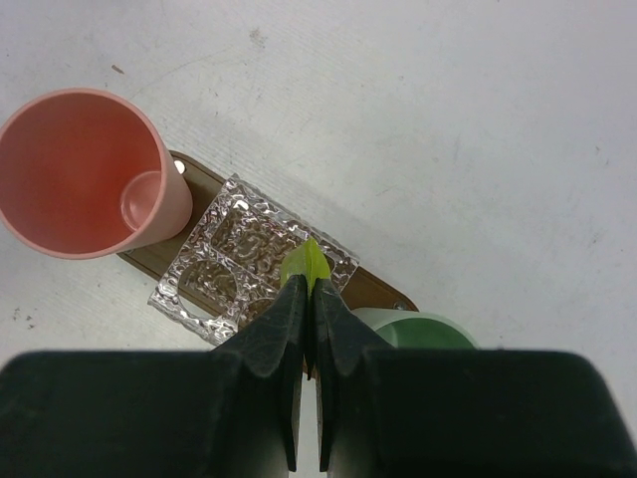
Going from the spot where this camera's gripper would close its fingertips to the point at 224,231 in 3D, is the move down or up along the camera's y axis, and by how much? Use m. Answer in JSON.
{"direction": "up", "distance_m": 0.023}

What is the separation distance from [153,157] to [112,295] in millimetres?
131

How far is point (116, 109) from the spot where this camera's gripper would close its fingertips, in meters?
0.15

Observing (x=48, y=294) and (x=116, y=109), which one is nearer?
(x=116, y=109)

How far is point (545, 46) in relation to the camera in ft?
1.28

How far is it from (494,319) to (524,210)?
11.0cm

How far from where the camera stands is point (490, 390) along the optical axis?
0.03m

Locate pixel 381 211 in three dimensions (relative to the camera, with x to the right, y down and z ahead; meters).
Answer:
(0.061, -0.024, 0.367)

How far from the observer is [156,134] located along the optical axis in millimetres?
199

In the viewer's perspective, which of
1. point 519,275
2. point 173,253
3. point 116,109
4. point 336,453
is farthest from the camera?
point 519,275

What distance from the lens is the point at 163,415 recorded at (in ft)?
0.10

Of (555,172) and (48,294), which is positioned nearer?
(48,294)

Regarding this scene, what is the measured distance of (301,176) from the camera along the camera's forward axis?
361mm

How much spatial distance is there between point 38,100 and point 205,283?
131 millimetres

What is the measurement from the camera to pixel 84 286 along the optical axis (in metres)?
0.34

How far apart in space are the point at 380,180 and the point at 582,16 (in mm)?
274

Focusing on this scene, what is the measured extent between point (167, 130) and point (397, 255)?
0.24 m

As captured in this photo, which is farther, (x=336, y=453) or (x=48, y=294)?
(x=48, y=294)

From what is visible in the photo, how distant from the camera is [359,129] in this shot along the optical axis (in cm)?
36.9

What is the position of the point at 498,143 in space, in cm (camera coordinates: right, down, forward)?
(17.8, -9.2, 38.1)

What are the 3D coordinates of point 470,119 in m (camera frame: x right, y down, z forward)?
(0.150, -0.116, 0.380)

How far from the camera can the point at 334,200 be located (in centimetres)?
36.3

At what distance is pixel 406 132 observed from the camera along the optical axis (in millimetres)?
373

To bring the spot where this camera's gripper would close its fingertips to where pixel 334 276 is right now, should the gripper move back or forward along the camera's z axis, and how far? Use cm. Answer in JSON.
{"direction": "forward", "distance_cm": 10.1}

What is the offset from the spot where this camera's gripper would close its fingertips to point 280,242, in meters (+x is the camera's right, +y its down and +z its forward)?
(-0.020, -0.016, 0.099)

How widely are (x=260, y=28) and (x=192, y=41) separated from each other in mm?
63

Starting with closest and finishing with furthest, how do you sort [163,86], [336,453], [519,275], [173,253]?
[336,453]
[173,253]
[163,86]
[519,275]
